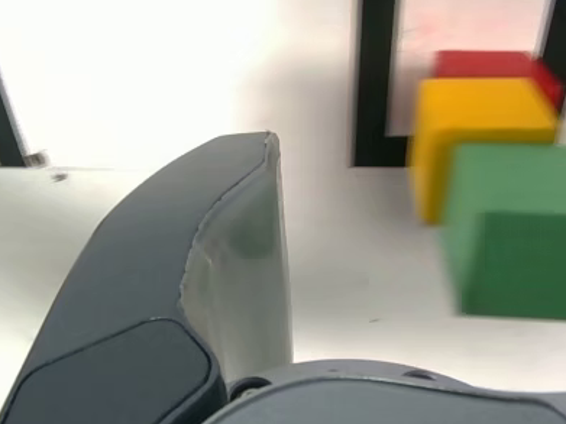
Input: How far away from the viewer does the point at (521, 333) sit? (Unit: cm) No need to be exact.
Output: Approx. 34 cm.
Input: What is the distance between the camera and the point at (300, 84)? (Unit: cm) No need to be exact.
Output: Approx. 26 cm.
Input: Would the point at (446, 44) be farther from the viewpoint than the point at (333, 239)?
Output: No.
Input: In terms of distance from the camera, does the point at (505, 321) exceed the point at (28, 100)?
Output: Yes.
